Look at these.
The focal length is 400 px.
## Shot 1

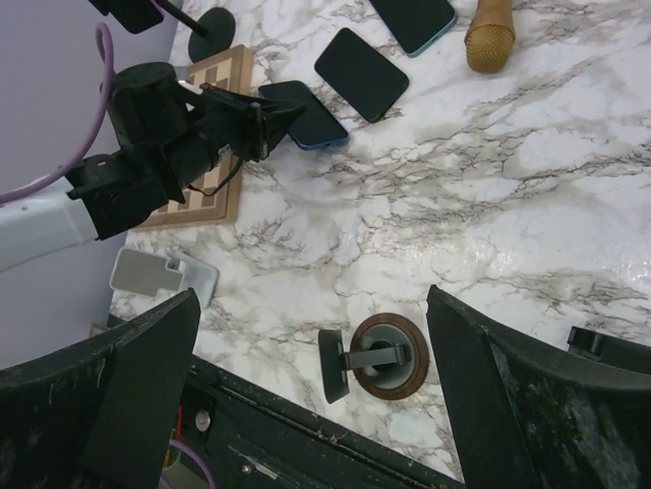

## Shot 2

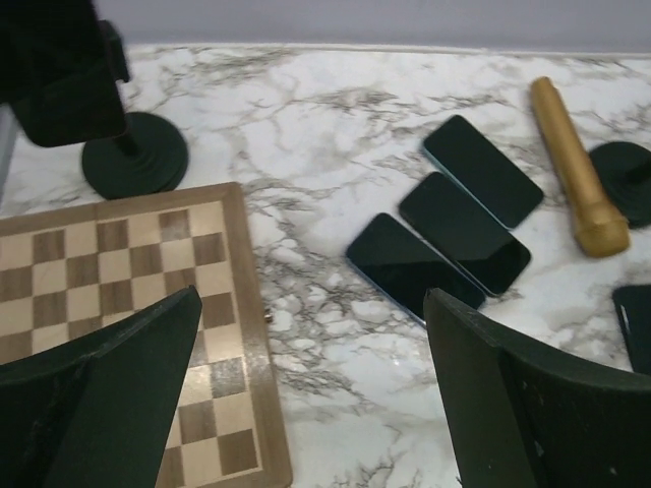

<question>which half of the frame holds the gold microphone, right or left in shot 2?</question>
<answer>Right</answer>
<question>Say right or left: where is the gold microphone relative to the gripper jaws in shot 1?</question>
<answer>Right</answer>
